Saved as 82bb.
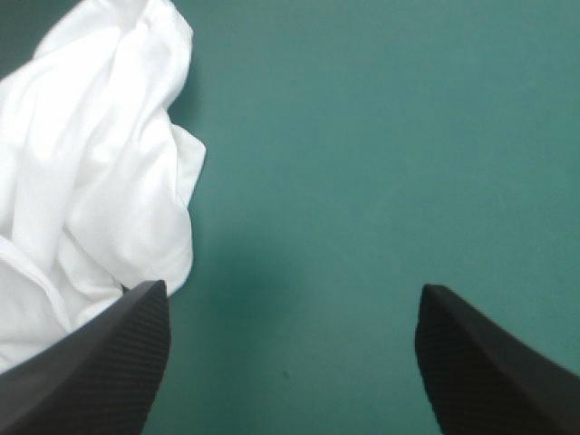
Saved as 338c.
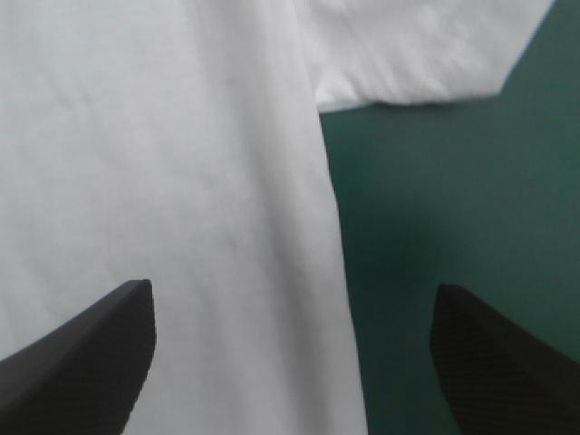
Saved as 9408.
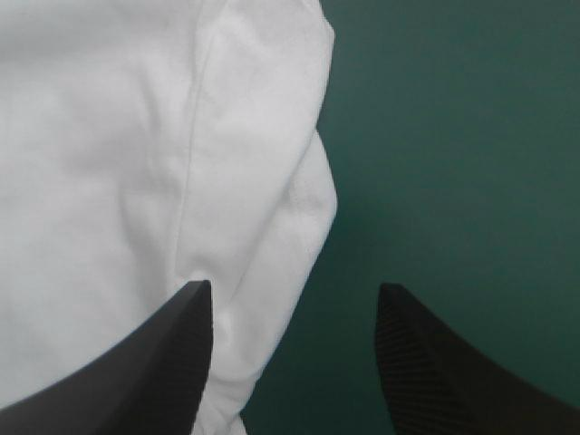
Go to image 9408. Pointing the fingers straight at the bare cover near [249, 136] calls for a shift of 0.8 inches left and 1.1 inches up.
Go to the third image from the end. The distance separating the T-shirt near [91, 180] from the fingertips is 7.8 inches.
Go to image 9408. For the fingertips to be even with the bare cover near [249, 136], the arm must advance 3.8 inches.
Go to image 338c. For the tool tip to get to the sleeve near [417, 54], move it 1.7 inches right, 2.5 inches up and 2.6 inches forward.
